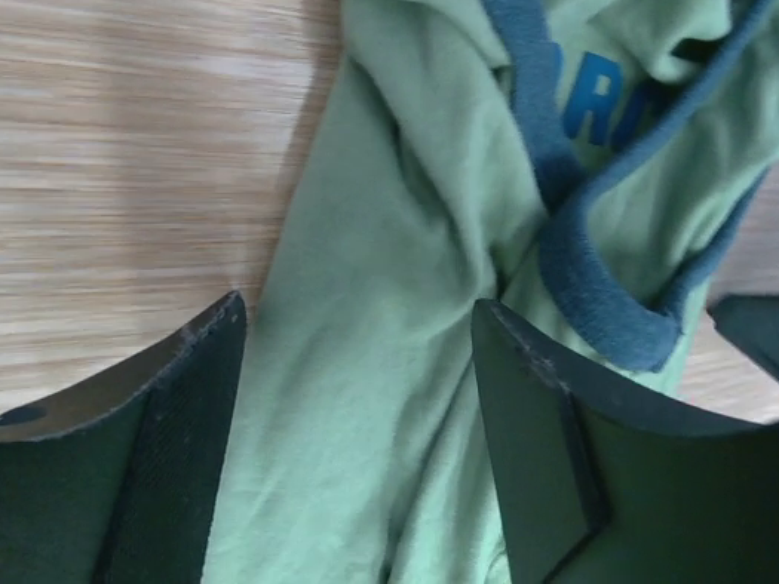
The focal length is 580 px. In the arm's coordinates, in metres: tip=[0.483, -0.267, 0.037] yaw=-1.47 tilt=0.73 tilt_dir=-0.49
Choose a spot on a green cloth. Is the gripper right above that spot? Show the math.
Green cloth: pixel (359, 479)
Going straight down, the gripper lands at: (345, 289)
Error right in the image ≈ 0.007 m
Error up in the image ≈ -0.070 m
Image right, in the arm's axes = (cos(yaw), sin(yaw)) = (cos(-1.47), sin(-1.47)) = (0.101, -0.995)
Image up, in the arm's axes = (-sin(yaw), cos(yaw)) = (0.995, 0.101)
Move = error right × image right + error up × image up = 0.007 × (0.101, -0.995) + (-0.070) × (0.995, 0.101) = (-0.069, -0.014) m
Target = tip + move = (0.483, -0.267) + (-0.069, -0.014) = (0.414, -0.281) m
Length of the move = √((-0.069)² + (-0.014)²) = 0.070 m
Lined up (within 0.02 m)? 0.070 ≥ 0.02, so no
